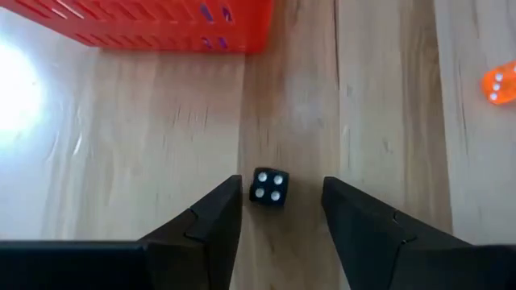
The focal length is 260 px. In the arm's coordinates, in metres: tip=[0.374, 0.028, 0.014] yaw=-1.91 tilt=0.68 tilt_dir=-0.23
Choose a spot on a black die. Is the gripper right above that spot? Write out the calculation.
Black die: pixel (268, 187)
Spot straight below the gripper: (284, 192)
Offset right in the picture ≈ -0.007 m
Offset up in the picture ≈ 0.002 m
Picture right, in the arm's axes = (cos(yaw), sin(yaw)) = (cos(-1.91), sin(-1.91)) = (-0.333, -0.943)
Picture up, in the arm's axes = (-sin(yaw), cos(yaw)) = (0.943, -0.333)
Move = offset right * picture right + offset up * picture up = -0.007 * (-0.333, -0.943) + 0.002 * (0.943, -0.333) = (0.004, 0.006) m
Goal = tip + move = (0.374, 0.028) + (0.004, 0.006) = (0.378, 0.034) m
Length of the move = sqrt(0.004^2 + 0.006^2) = 0.007 m
Lined up (within 0.02 m)? 0.007 < 0.02, so yes
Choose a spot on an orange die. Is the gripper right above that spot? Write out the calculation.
Orange die: pixel (499, 83)
Spot straight below the gripper: (284, 192)
Offset right in the picture ≈ 0.088 m
Offset up in the picture ≈ 0.040 m
Picture right, in the arm's axes = (cos(yaw), sin(yaw)) = (cos(-1.91), sin(-1.91)) = (-0.333, -0.943)
Picture up, in the arm's axes = (-sin(yaw), cos(yaw)) = (0.943, -0.333)
Move = offset right * picture right + offset up * picture up = 0.088 * (-0.333, -0.943) + 0.040 * (0.943, -0.333) = (0.008, -0.096) m
Goal = tip + move = (0.374, 0.028) + (0.008, -0.096) = (0.382, -0.068) m
Length of the move = sqrt(0.008^2 + (-0.096)^2) = 0.096 m
Lined up (within 0.02 m)? 0.096 >= 0.02, so no
